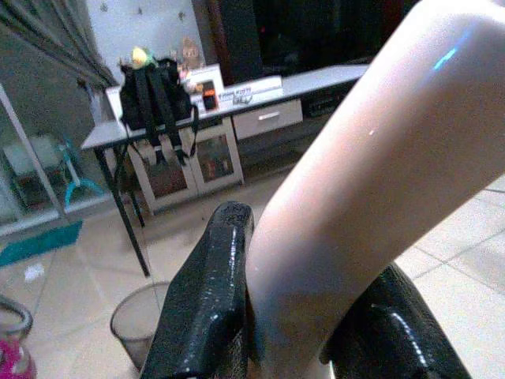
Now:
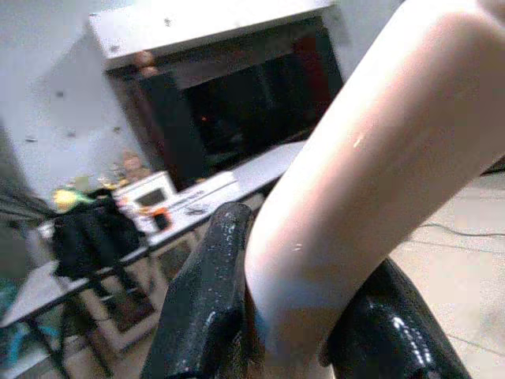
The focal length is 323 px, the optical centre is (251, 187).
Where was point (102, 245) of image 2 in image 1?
[163, 103]
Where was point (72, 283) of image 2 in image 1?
[134, 131]
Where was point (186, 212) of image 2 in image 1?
[232, 102]
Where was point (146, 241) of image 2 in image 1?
[196, 113]
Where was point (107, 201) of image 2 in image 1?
[171, 70]
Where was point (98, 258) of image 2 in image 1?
[158, 115]
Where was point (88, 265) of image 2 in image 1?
[149, 119]
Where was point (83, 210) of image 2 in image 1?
[152, 70]
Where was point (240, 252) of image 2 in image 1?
on the gripper
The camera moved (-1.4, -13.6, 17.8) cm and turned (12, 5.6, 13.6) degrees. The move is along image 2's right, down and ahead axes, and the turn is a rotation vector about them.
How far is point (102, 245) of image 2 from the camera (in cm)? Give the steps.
In image 1: (163, 103)
Lens distortion: small
Without the rotation = (163, 103) rotated by (-12, -5.6, -13.6) degrees = (121, 197)
Disparity in y = 197 − 245 = -48 px
Pixels from centre = 197 − 187 = 10 px
Depth = (focal length × move down − pixels from centre × move ahead) ÷ disparity = (323 × (-13.6) − 10 × 17.8) ÷ (-48) = (-4392.8 − 178) ÷ (-48) = -4570.8 ÷ (-48) = 95.2 cm
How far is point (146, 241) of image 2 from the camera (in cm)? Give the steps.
In image 1: (196, 113)
Lens distortion: small
Without the rotation = (196, 113) rotated by (-12, -5.6, -13.6) degrees = (157, 199)
Disparity in y = 199 − 241 = -42 px
Pixels from centre = 199 − 187 = 12 px
Depth = (focal length × move down − pixels from centre × move ahead) ÷ disparity = (323 × (-13.6) − 12 × 17.8) ÷ (-42) = (-4392.8 − 213.6) ÷ (-42) = -4606.4 ÷ (-42) = 109.7 cm
